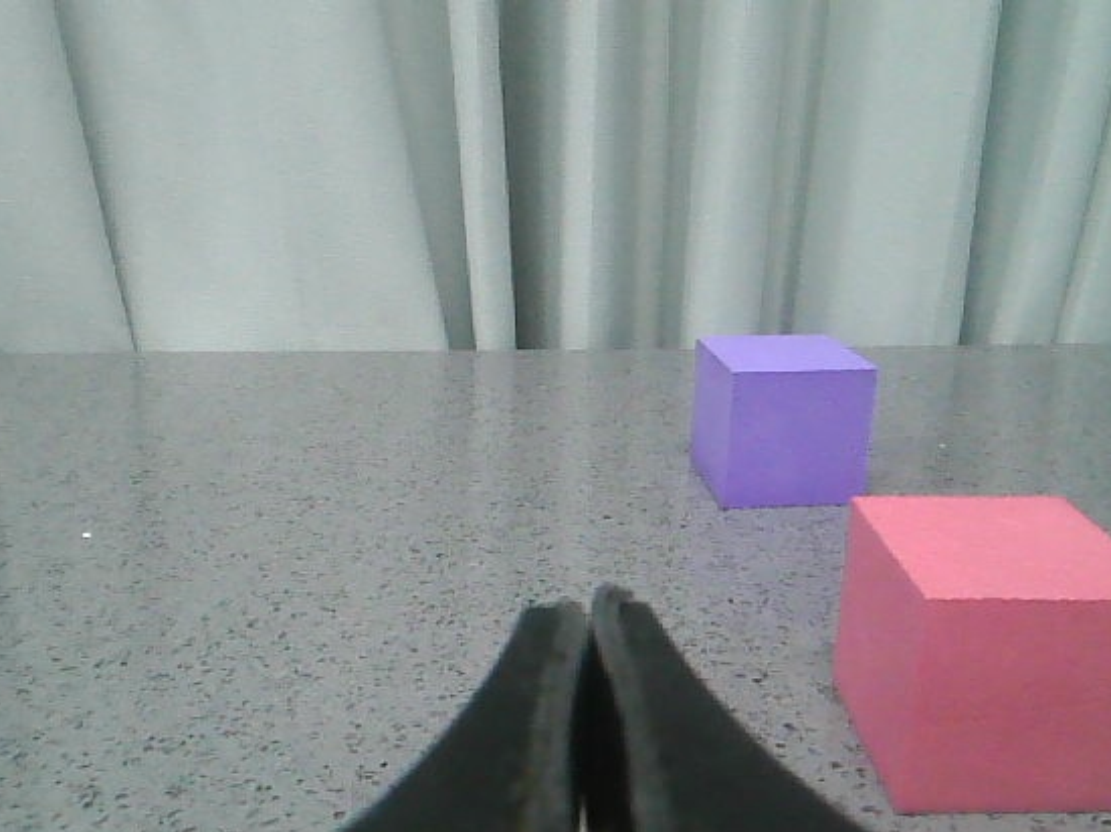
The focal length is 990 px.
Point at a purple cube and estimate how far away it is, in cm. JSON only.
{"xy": [780, 402], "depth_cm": 39.8}
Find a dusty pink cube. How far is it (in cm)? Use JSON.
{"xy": [1006, 651], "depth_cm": 22.6}
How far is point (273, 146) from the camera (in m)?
0.601
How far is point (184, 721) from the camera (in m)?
0.271
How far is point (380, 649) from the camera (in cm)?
30.7
